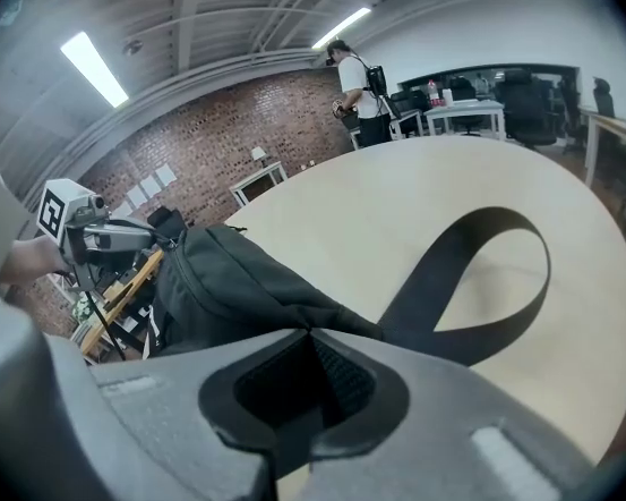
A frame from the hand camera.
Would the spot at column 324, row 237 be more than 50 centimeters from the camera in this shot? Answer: nope
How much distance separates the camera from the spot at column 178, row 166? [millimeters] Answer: Roughly 2023 millimeters.
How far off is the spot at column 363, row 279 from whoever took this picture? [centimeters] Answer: The camera is 17.6 centimeters from the spot at column 363, row 279.
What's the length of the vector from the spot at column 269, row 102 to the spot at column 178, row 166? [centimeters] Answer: 195.5 centimeters or so.
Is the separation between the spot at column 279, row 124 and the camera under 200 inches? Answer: yep
